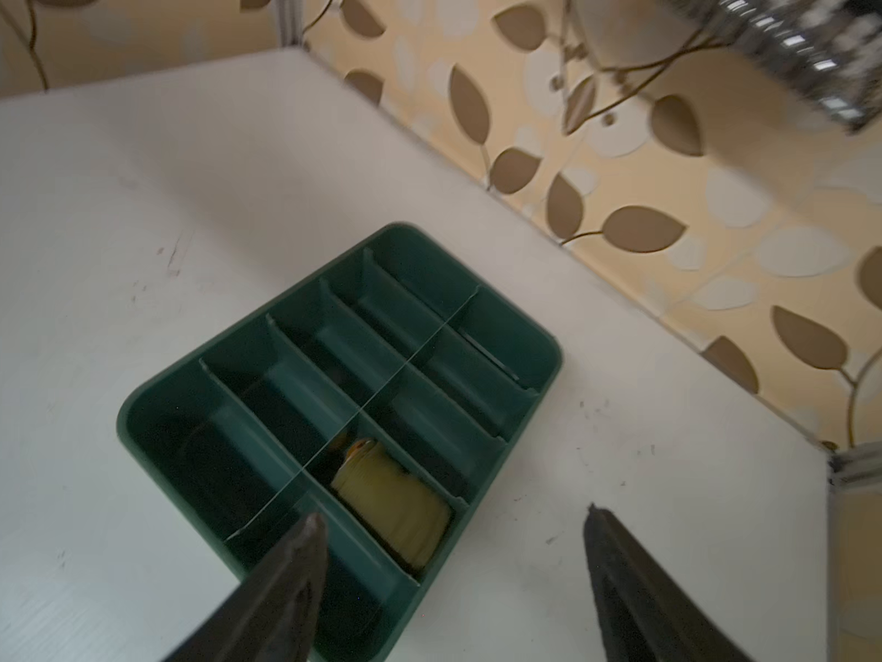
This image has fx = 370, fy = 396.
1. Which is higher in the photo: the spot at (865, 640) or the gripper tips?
The gripper tips
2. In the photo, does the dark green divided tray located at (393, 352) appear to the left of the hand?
Yes
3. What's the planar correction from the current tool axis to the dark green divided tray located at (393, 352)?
Left 0.055 m / down 0.098 m
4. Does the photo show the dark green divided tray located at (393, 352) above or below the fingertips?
Above
